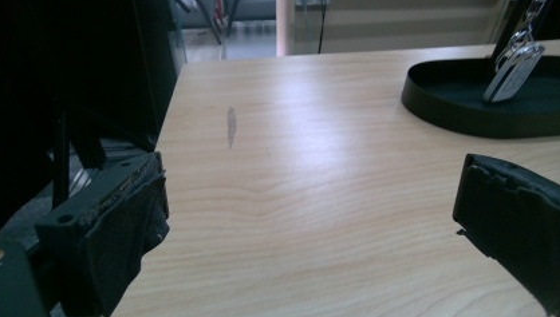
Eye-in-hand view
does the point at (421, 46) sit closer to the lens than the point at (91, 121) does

no

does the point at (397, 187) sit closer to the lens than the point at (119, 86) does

yes

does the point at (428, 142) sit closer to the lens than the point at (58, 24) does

yes

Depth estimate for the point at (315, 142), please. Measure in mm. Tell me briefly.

Close to 285 mm.

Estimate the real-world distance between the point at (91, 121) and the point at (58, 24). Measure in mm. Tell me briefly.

That's roughly 379 mm.

